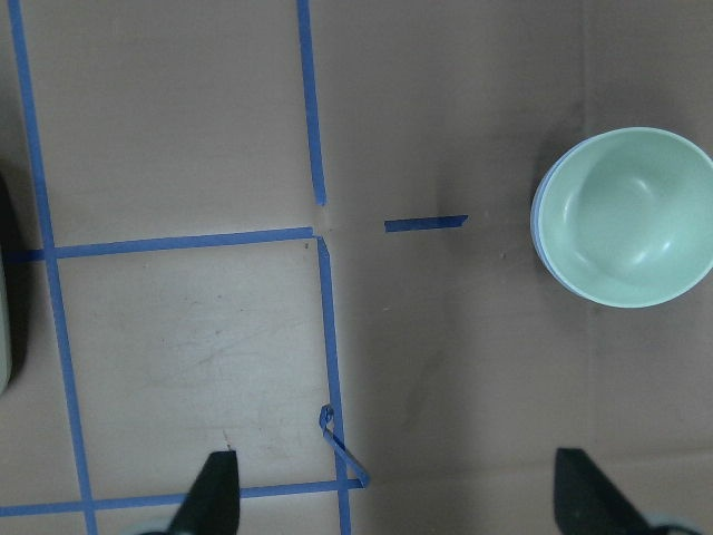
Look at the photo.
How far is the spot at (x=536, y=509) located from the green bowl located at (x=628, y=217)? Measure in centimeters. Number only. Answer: 28.7
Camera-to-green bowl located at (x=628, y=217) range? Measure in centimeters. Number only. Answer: 44.8
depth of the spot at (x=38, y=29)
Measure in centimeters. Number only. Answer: 43.1
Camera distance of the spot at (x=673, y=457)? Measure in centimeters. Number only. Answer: 49.0
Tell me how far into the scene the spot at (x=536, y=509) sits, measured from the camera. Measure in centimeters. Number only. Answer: 49.4
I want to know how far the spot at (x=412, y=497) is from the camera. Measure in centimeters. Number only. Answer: 49.1
